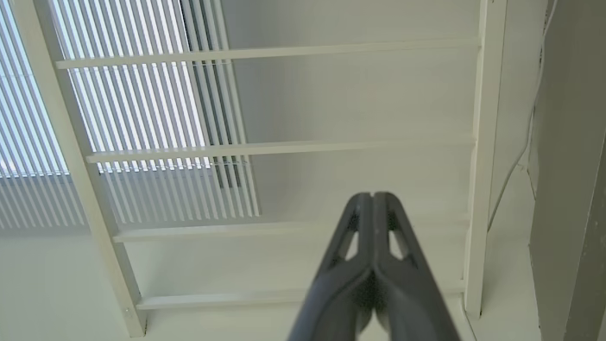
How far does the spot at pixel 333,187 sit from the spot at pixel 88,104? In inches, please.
24.2 in.
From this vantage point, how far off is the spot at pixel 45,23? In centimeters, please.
84.6 cm.
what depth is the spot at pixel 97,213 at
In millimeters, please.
1005 mm.
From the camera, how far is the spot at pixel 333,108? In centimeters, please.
107.2 cm.
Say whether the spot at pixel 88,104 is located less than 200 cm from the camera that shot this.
Yes.
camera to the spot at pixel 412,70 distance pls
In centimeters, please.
101.0 cm.
